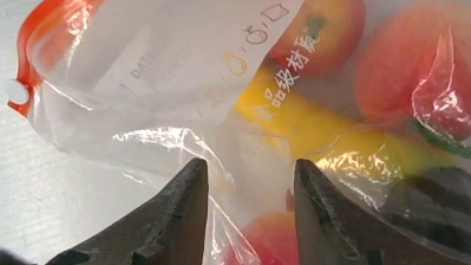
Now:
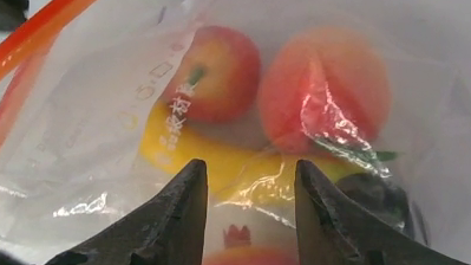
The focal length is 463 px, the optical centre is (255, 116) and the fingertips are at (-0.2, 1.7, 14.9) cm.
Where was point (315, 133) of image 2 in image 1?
[423, 117]
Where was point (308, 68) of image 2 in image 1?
[436, 44]
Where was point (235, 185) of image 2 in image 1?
[324, 152]
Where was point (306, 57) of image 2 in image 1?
[434, 31]
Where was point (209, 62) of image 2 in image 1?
[329, 15]
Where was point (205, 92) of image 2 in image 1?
[322, 50]
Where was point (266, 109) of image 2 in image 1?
[369, 79]
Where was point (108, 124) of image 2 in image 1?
[212, 64]
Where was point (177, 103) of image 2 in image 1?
[295, 57]
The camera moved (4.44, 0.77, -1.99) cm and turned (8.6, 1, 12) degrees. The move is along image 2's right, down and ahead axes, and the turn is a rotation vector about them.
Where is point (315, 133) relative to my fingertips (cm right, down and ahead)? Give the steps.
Match in image 1: (423, 117)
Lens distortion: small
Corrected for the turn = (423, 117) rotated by (-8.6, -1, -12) degrees = (419, 152)
Parallax in x = 419 - 315 = 104 px
Pixels from centre = 419 - 255 = 164 px
Depth = (focal length * move right - pixels from centre * move ahead) / parallax = (463 * 4.44 - 164 * (-1.99)) / 104 = (2055.72 - (-326.36)) / 104 = 2382.08 / 104 = 22.9 cm
Right of the camera = (x - centre x) * depth / focal length = (315 - 255) * 22.9 / 463 = 3.0 cm
Down from the camera = (y - centre y) * depth / focal length = (133 - 116) * 22.9 / 463 = 0.8 cm
Offset = (right, down, depth) - fingertips = (3.0, 0.8, 22.9) - (-0.2, 1.7, 14.9) = (3.2, -0.9, 8.0) cm
Between the fingers? no
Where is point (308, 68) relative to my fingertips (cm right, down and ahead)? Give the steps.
Match in image 1: (436, 44)
Lens distortion: small
Corrected for the turn = (436, 44) rotated by (-8.6, -1, -12) degrees = (412, 80)
Parallax in x = 412 - 308 = 104 px
Pixels from centre = 412 - 255 = 157 px
Depth = (focal length * move right - pixels from centre * move ahead) / parallax = (463 * 4.44 - 157 * (-1.99)) / 104 = (2055.72 - (-312.43)) / 104 = 2368.15 / 104 = 22.8 cm
Right of the camera = (x - centre x) * depth / focal length = (308 - 255) * 22.8 / 463 = 2.6 cm
Down from the camera = (y - centre y) * depth / focal length = (68 - 116) * 22.8 / 463 = -2.4 cm
Offset = (right, down, depth) - fingertips = (2.6, -2.4, 22.8) - (-0.2, 1.7, 14.9) = (2.8, -4.1, 7.9) cm
Between the fingers? no
